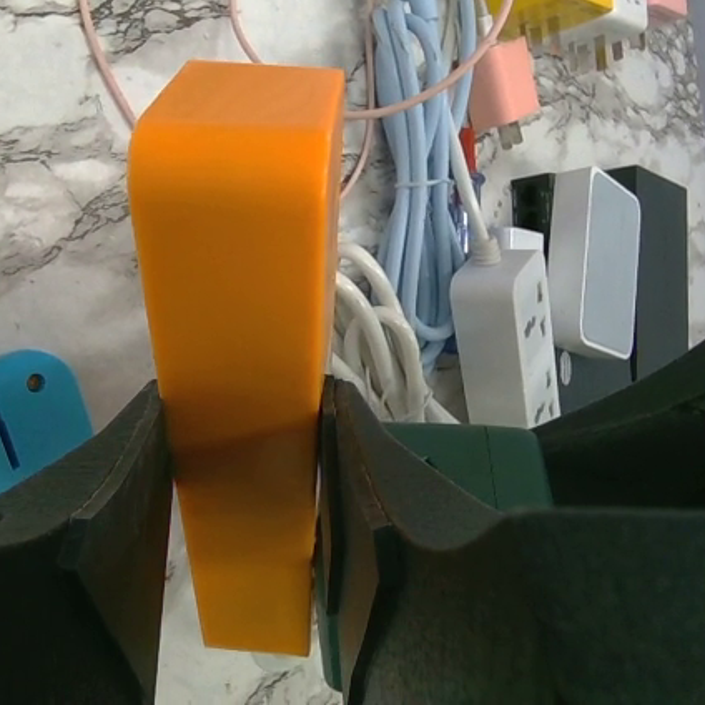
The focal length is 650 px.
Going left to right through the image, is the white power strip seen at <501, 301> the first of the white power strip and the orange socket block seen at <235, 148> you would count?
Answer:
No
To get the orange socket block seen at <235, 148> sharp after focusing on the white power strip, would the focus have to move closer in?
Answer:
Yes
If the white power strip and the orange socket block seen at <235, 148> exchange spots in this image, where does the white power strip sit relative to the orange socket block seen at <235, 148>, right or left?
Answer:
Left
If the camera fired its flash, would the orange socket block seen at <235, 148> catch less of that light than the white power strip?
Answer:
No
